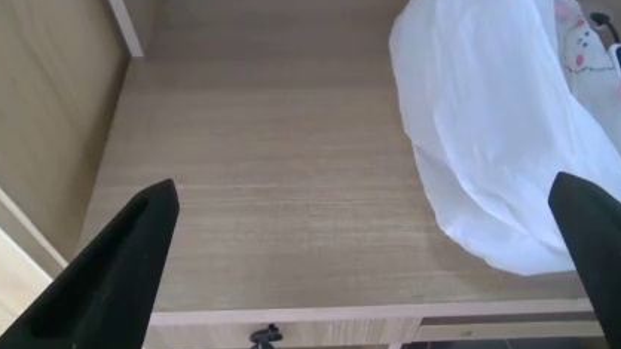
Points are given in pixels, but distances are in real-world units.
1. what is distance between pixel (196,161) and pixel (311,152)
about 112 mm
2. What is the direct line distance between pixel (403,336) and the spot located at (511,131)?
about 245 mm
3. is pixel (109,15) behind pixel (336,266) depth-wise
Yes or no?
yes
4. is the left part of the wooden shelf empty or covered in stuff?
empty
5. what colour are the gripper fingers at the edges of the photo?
black
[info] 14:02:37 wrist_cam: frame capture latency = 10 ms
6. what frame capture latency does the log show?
the log shows a frame capture latency of 10 ms.
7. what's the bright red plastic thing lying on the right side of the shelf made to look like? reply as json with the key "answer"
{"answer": "there's no bright red plastic thing there, the big item on the right side is white and thin-looking"}
